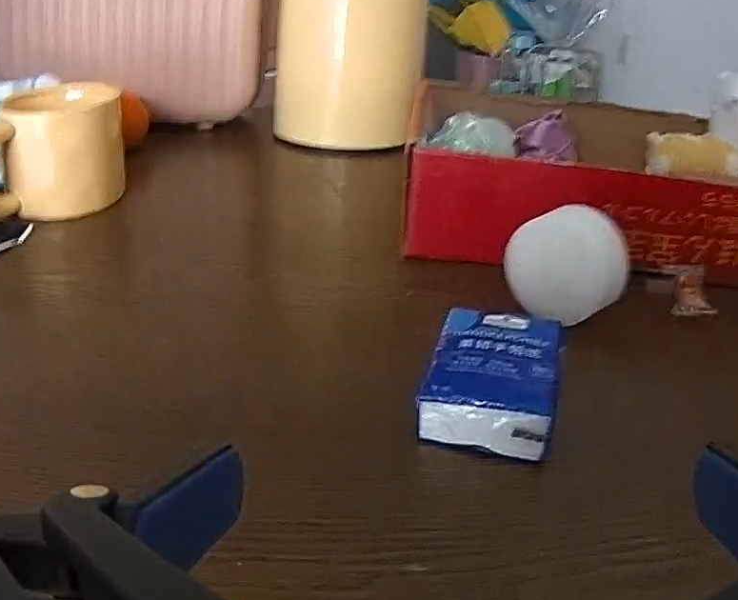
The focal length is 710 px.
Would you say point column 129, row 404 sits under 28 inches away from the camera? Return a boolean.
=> True
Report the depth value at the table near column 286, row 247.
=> Seen from the camera, the table near column 286, row 247 lies at a depth of 17.6 inches.
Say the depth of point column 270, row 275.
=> The range from the camera to point column 270, row 275 is 16.1 inches.
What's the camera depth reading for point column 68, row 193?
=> The camera is separated from point column 68, row 193 by 18.3 inches.
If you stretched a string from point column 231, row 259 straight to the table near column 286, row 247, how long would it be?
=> Point column 231, row 259 and the table near column 286, row 247 sit about 1.5 inches from each other.
